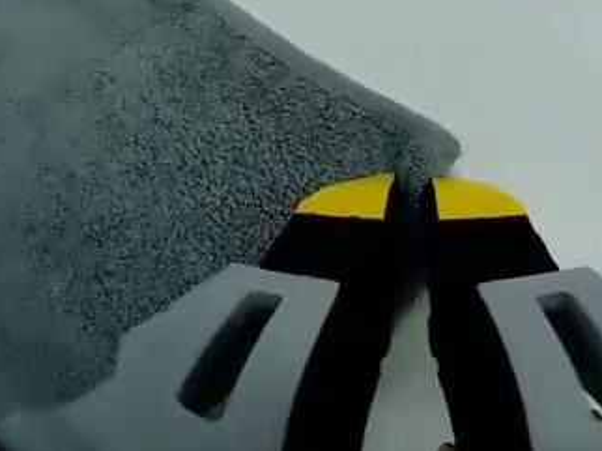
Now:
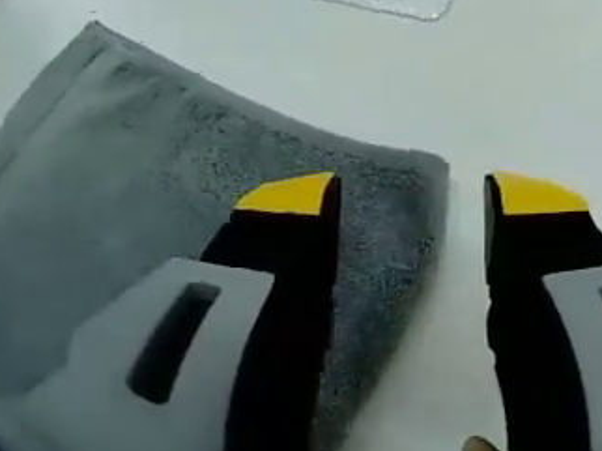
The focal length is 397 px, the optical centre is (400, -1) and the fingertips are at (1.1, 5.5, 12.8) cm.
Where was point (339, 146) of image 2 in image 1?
[335, 85]
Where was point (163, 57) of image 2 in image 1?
out of view
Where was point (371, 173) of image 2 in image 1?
[375, 131]
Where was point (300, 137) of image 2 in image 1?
[286, 61]
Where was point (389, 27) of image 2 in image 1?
out of view
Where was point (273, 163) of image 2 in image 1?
[243, 82]
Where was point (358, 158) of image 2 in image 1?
[357, 106]
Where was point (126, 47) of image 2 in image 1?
out of view
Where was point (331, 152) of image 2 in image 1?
[325, 90]
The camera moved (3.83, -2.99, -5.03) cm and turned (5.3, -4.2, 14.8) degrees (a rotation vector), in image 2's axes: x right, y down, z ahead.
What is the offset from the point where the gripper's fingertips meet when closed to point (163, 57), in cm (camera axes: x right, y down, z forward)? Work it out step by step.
Match in image 1: out of view, so can't triangulate
Estimated depth: about 25.2 cm
Right of the camera: about -17.4 cm
Down from the camera: about 4.2 cm
Offset = (right, down, depth) - fingertips = (-17.4, 4.2, 25.2) - (1.1, 5.5, 12.8) = (-18.5, -1.3, 12.4) cm
Is that point where the fingertips would close? no
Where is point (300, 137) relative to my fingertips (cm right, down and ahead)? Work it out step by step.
Match in image 1: (286, 61)
Lens distortion: too large to triangulate
Estimated depth: about 18.9 cm
Right of the camera: about -5.1 cm
Down from the camera: about 7.0 cm
Offset = (right, down, depth) - fingertips = (-5.1, 7.0, 18.9) - (1.1, 5.5, 12.8) = (-6.2, 1.5, 6.1) cm
Is that point where the fingertips would close? no
